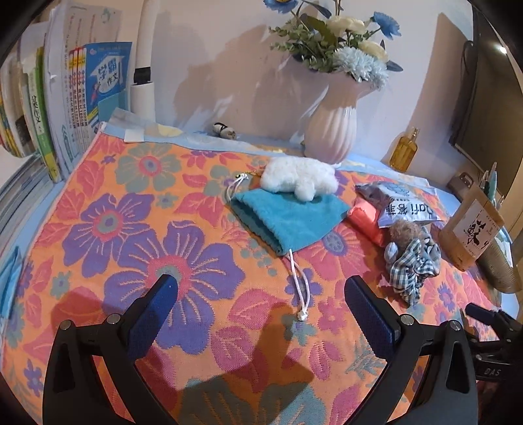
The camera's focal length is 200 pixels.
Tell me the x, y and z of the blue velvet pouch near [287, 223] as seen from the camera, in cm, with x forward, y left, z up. 18.9, -2.7, -0.5
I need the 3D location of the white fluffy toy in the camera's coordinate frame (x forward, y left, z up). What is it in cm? 21.9, -5.7, 4.6
